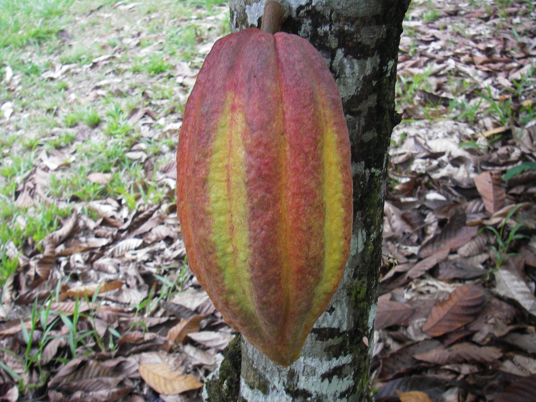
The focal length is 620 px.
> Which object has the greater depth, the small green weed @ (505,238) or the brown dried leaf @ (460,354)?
The small green weed
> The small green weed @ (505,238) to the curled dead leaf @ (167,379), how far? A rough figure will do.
83 centimeters
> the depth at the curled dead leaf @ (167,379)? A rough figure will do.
127 centimeters
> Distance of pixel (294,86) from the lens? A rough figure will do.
73 centimeters
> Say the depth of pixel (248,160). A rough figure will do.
72 centimeters
